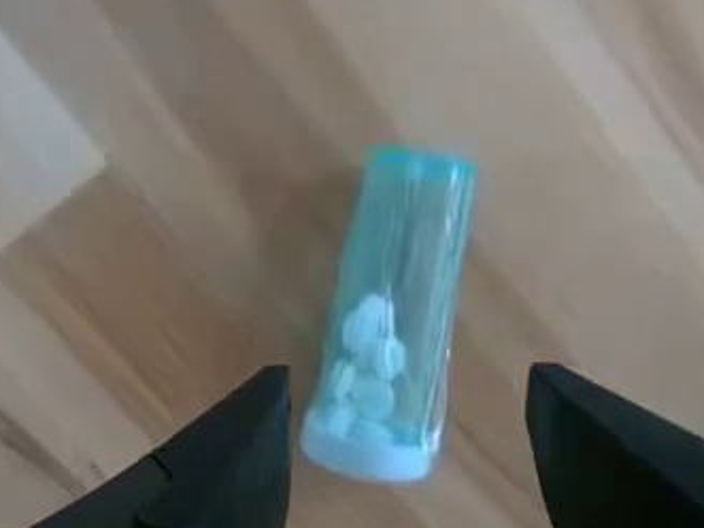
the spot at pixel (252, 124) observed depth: 6in
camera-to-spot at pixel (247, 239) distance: 6in
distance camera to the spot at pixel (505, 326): 6in
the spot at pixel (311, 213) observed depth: 6in
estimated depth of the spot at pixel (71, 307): 6in
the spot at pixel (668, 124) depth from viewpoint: 6in
